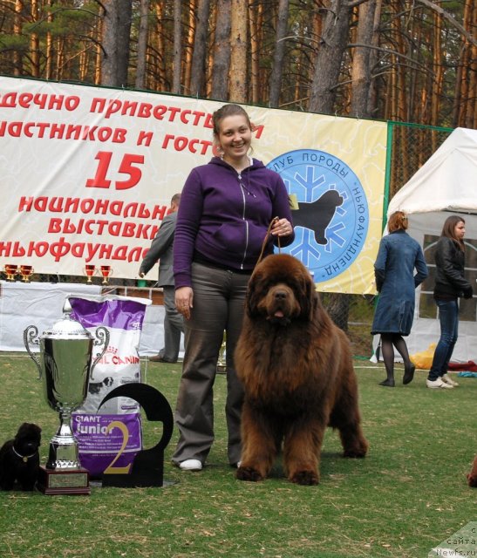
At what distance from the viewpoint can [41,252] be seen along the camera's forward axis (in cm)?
1116

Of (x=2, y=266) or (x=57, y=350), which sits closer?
(x=57, y=350)

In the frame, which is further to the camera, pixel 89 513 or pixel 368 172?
pixel 368 172

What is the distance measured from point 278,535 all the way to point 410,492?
121 cm

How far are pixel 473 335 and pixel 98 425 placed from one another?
9.24 meters

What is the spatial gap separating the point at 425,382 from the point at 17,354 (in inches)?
189

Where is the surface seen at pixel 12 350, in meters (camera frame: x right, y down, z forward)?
(-2.69, 0.86, 11.00)

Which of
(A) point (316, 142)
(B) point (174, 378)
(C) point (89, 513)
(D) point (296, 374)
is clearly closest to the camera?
(C) point (89, 513)

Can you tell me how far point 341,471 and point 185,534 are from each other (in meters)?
1.74

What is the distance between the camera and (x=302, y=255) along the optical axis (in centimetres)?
1193

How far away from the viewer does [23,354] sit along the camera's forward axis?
35.6 feet

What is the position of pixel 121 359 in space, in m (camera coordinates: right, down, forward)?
(-0.63, 0.44, 5.01)

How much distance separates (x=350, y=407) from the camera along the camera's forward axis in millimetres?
5480

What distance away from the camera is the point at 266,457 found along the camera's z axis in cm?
473

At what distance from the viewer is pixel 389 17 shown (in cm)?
2936

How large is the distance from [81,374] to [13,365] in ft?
18.4

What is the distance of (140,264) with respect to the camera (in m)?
11.2

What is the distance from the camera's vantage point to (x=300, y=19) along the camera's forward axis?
31703mm

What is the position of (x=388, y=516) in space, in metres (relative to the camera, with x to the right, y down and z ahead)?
(0.66, 1.04, 4.04)

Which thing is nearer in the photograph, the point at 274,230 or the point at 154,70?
the point at 274,230

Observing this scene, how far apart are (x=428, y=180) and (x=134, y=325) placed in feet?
22.3

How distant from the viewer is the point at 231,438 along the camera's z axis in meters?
5.13

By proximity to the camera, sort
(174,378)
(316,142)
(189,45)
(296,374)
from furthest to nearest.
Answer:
(189,45) > (316,142) > (174,378) > (296,374)
